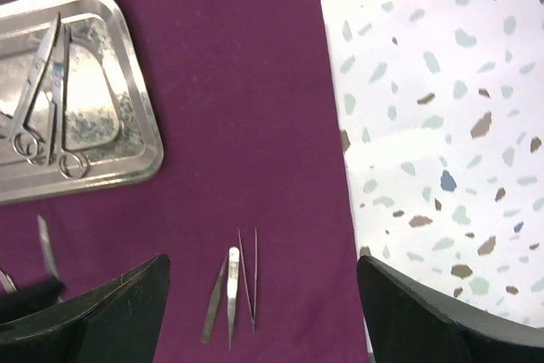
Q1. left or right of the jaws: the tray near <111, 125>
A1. Relative to my fingers, the tray near <111, 125> is on my left.

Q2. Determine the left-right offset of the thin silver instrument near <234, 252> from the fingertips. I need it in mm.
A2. With respect to the gripper tips, the lateral displacement of the thin silver instrument near <234, 252> is 32 millimetres to the left.

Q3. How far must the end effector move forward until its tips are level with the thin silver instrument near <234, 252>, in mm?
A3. The forward distance from the fingertips along the gripper's pointing direction to the thin silver instrument near <234, 252> is 130 millimetres.

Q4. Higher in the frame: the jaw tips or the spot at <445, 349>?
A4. In the frame, the jaw tips appear higher than the spot at <445, 349>.

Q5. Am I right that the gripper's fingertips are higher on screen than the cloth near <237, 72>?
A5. No.

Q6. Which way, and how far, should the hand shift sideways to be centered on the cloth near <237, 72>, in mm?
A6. The lateral offset of the cloth near <237, 72> from the gripper fingertips is 23 millimetres to the left.

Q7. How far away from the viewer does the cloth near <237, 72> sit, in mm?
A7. The distance between the lens and the cloth near <237, 72> is 296 millimetres.

